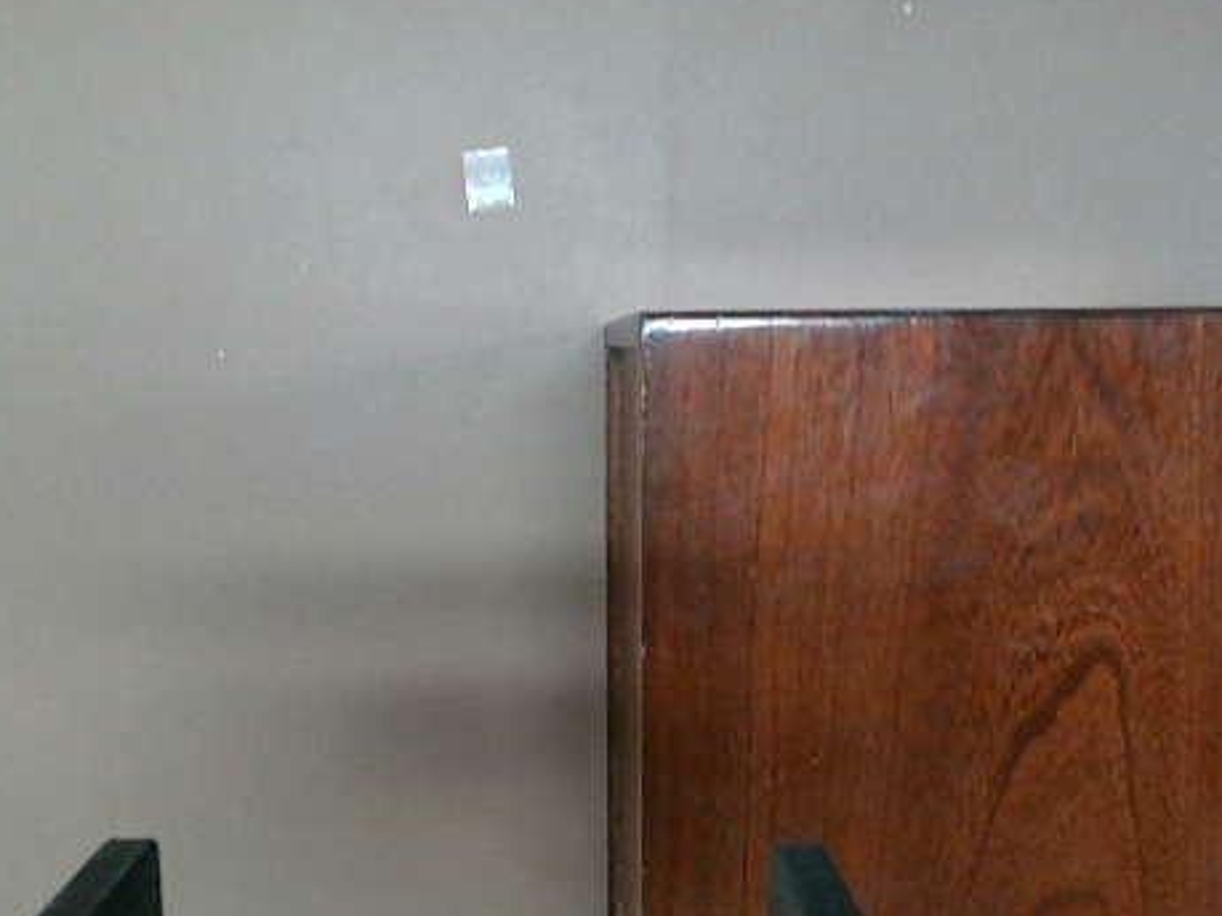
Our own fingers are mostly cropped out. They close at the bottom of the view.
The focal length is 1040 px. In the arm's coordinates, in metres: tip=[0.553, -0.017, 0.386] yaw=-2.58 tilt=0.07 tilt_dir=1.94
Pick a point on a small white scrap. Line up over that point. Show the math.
Small white scrap: at (485, 163)
Going straight down, the gripper lands at: (523, 492)
Offset right in the image ≈ -0.016 m
Offset up in the image ≈ 0.170 m
Image right, in the arm's axes = (cos(yaw), sin(yaw)) = (cos(-2.58), sin(-2.58)) = (-0.846, -0.533)
Image up, in the arm's axes = (-sin(yaw), cos(yaw)) = (0.533, -0.846)
Move = offset right × image right + offset up × image up = -0.016 × (-0.846, -0.533) + 0.170 × (0.533, -0.846) = (0.104, -0.135) m
Goal = tip + move = (0.553, -0.017) + (0.104, -0.135) = (0.657, -0.152) m
Length of the move = √(0.104² + (-0.135)²) = 0.170 m
Already lined up (within 0.02 m)? 0.170 ≥ 0.02, so no
